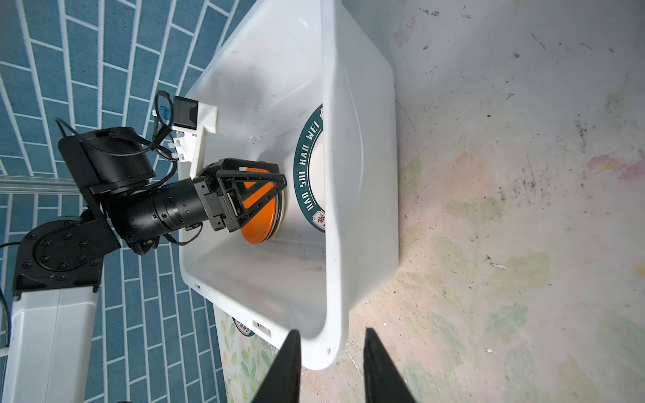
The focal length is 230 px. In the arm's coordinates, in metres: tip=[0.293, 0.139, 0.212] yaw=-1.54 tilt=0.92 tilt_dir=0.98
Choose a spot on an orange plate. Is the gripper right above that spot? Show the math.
Orange plate: at (256, 230)
Going straight down, the gripper lands at: (467, 266)
Offset right in the image ≈ -0.354 m
Offset up in the image ≈ 0.021 m
Image right, in the arm's axes = (cos(yaw), sin(yaw)) = (cos(-1.54), sin(-1.54)) = (0.031, -1.000)
Image up, in the arm's axes = (-sin(yaw), cos(yaw)) = (1.000, 0.031)
Move = offset right · image right + offset up · image up = -0.354 · (0.031, -1.000) + 0.021 · (1.000, 0.031) = (0.010, 0.355) m
Goal = tip + move = (0.293, 0.139) + (0.010, 0.355) = (0.303, 0.494) m
Distance to move = √(0.010² + 0.355²) = 0.355 m
Lined up (within 0.02 m)? 0.355 ≥ 0.02, so no
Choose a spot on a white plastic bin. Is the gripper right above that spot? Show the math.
White plastic bin: at (299, 57)
Going straight down, the gripper lands at: (467, 266)
Offset right in the image ≈ -0.166 m
Offset up in the image ≈ 0.239 m
Image right, in the arm's axes = (cos(yaw), sin(yaw)) = (cos(-1.54), sin(-1.54)) = (0.031, -1.000)
Image up, in the arm's axes = (-sin(yaw), cos(yaw)) = (1.000, 0.031)
Move = offset right · image right + offset up · image up = -0.166 · (0.031, -1.000) + 0.239 · (1.000, 0.031) = (0.234, 0.173) m
Goal = tip + move = (0.293, 0.139) + (0.234, 0.173) = (0.527, 0.312) m
Distance to move = √(0.234² + 0.173²) = 0.291 m
Lined up (within 0.02 m)? 0.291 ≥ 0.02, so no
